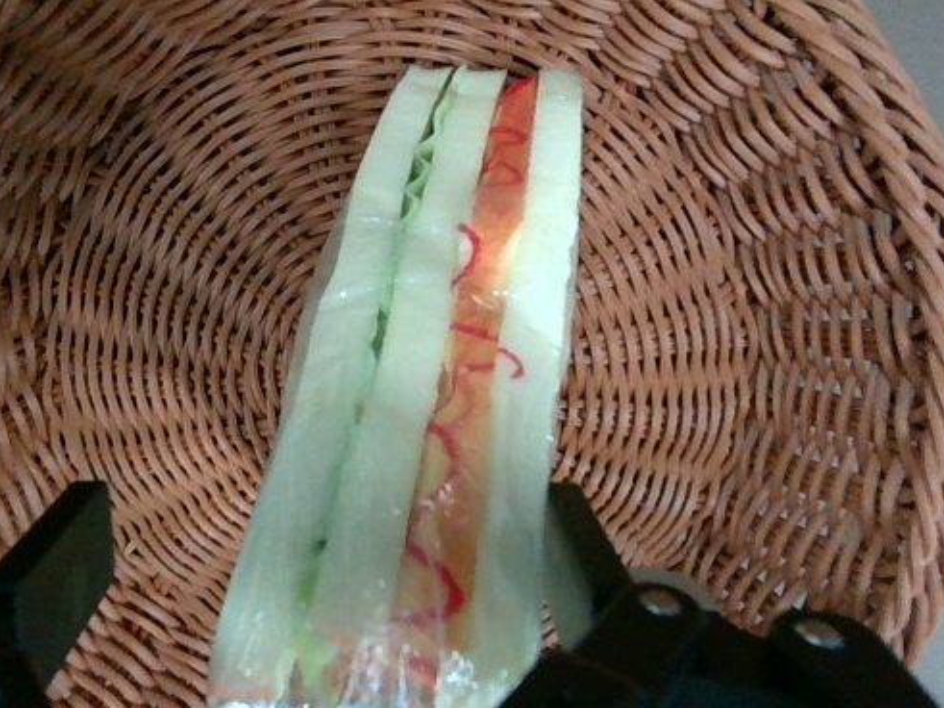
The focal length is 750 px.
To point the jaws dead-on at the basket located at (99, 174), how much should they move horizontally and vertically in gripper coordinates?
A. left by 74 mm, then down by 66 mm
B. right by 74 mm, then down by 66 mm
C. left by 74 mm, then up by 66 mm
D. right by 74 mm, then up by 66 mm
C. left by 74 mm, then up by 66 mm
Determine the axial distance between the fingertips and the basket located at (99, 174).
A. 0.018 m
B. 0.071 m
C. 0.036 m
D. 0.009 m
B. 0.071 m
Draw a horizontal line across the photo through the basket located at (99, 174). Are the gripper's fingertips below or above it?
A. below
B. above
A. below
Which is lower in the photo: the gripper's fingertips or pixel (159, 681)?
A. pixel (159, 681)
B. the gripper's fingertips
A. pixel (159, 681)
